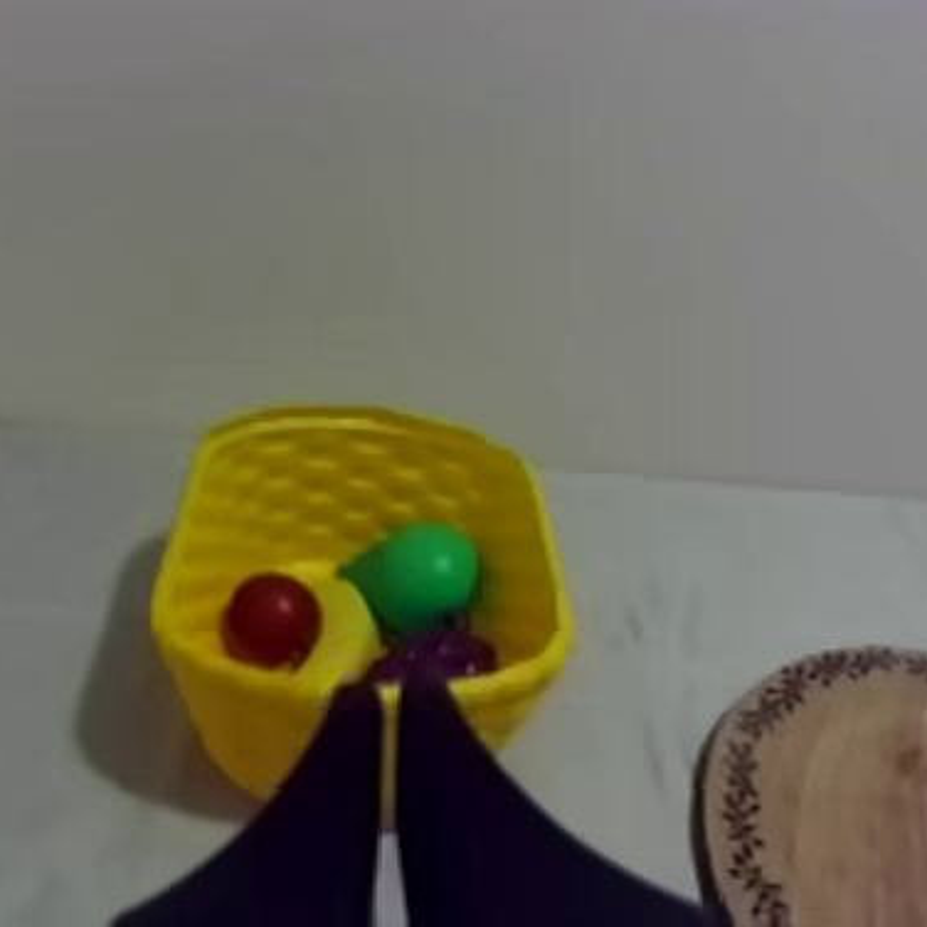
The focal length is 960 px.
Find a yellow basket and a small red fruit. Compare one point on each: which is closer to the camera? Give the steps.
Yellow basket: pixel (311, 477), depth ≈ 56.6 cm
Small red fruit: pixel (272, 620), depth ≈ 47.6 cm
Depths: 47.6 < 56.6
Closer: small red fruit
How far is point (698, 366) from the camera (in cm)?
68.2
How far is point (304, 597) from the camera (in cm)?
49.0
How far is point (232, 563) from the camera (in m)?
0.54
